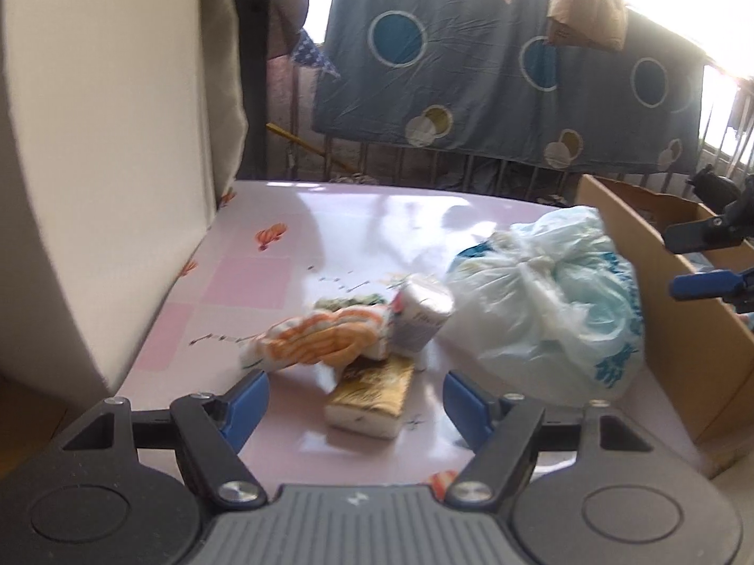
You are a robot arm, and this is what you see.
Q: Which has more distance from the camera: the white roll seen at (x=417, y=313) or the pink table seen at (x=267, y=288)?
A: The pink table is further.
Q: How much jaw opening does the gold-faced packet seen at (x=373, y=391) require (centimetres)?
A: Something like 5.5 centimetres.
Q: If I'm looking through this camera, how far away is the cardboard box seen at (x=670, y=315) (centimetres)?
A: Roughly 31.4 centimetres from the viewpoint.
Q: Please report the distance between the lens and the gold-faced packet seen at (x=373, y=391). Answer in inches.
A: That's 11.3 inches.
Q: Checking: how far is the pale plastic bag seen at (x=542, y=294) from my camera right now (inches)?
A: Somewhere near 12.4 inches.
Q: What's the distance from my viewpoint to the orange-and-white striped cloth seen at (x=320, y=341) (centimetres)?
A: I'd say 30.1 centimetres.
